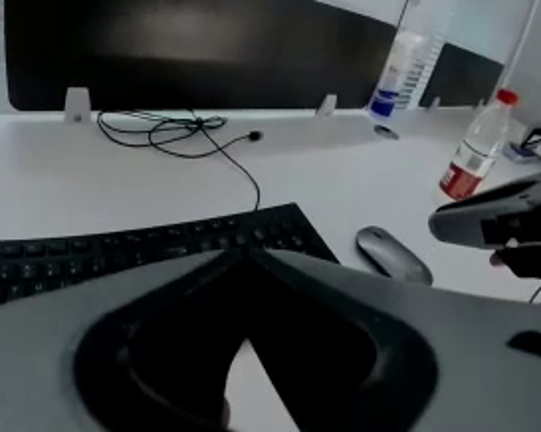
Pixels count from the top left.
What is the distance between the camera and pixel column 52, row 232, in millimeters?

roughly 270mm

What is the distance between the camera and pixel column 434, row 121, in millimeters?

roughly 913mm

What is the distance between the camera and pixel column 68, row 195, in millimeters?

roughly 307mm

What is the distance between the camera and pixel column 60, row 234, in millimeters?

roughly 273mm

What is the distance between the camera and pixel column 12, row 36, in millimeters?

roughly 260mm

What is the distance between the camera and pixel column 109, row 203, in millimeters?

roughly 324mm

